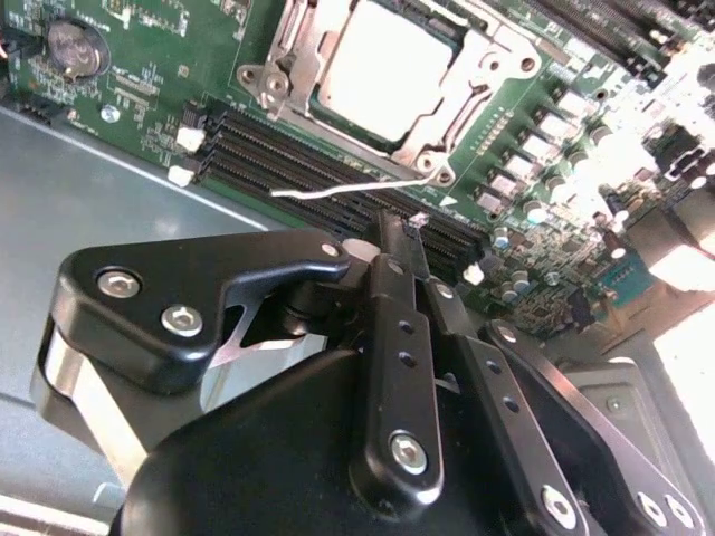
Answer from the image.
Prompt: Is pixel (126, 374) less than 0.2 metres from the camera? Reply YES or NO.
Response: YES.

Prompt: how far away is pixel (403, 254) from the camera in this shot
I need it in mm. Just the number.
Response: 135

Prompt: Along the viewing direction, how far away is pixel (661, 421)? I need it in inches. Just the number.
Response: 7.1

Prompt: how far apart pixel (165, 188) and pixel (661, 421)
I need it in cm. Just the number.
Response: 24.1

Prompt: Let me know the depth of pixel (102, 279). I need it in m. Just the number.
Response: 0.072

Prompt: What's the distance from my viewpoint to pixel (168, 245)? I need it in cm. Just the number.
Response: 8.6

